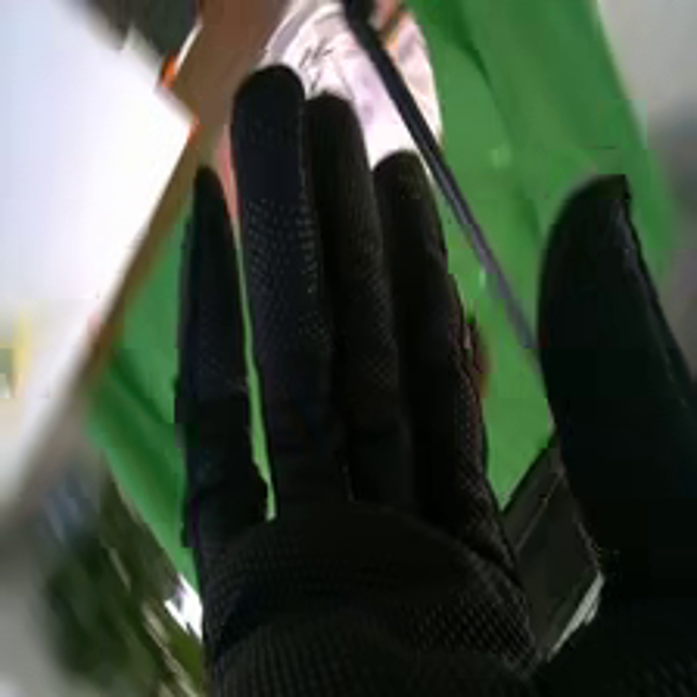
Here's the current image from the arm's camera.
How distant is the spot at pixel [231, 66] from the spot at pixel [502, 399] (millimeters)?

1137 mm

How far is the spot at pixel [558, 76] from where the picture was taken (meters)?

0.935 m

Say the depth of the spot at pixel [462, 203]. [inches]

16.9 in

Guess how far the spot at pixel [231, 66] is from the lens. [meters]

0.358 m

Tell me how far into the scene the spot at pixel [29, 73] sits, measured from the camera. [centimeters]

18.3 cm

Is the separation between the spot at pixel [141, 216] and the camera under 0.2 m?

No

